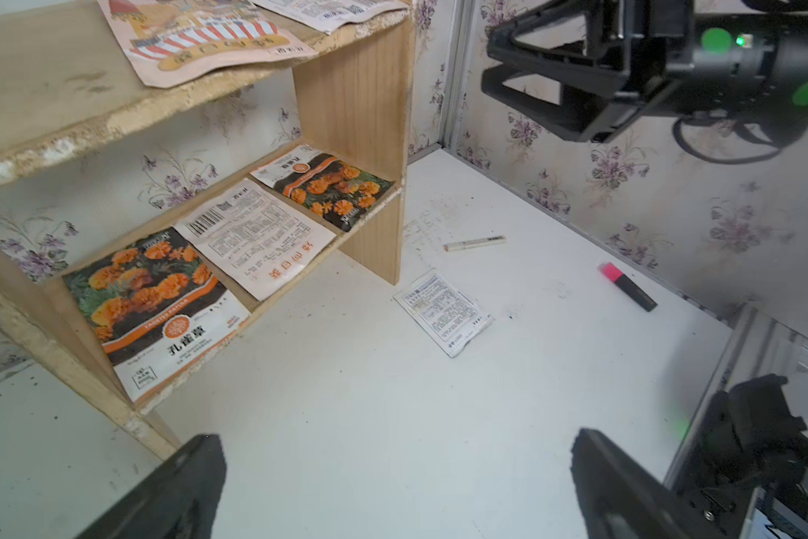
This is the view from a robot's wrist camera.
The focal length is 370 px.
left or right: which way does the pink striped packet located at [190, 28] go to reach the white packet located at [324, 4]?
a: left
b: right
b

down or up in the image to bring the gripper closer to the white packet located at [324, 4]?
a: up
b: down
a

